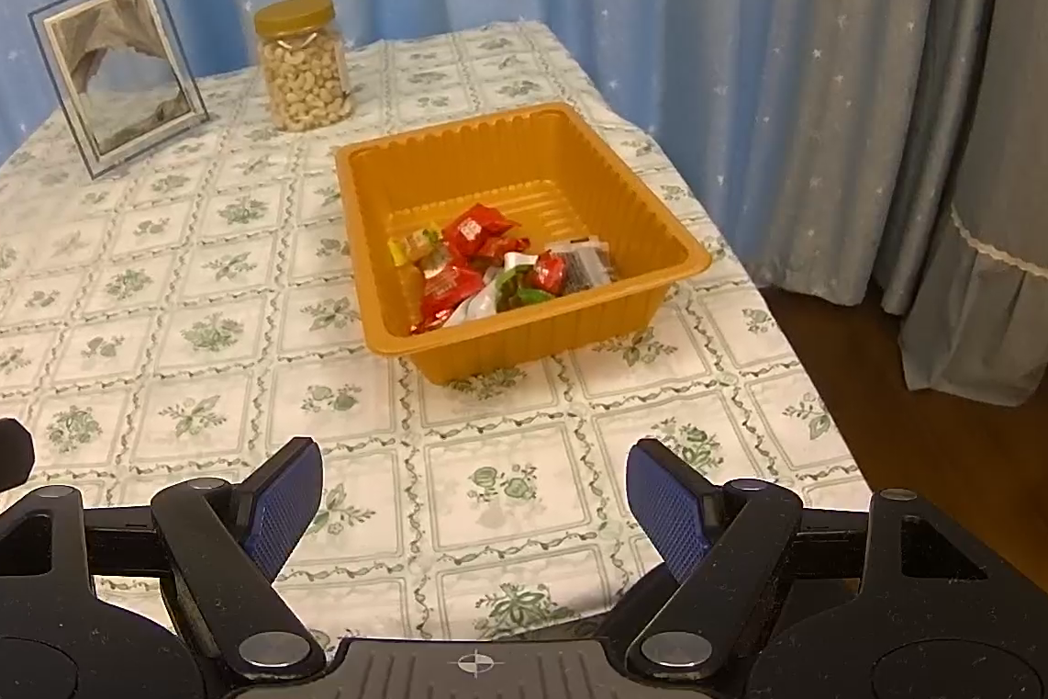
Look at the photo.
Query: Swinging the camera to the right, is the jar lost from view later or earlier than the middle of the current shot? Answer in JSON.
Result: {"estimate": "earlier"}
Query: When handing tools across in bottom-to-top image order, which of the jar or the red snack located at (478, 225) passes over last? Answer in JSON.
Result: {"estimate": "the jar"}
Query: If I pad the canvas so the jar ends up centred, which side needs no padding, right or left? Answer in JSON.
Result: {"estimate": "right"}
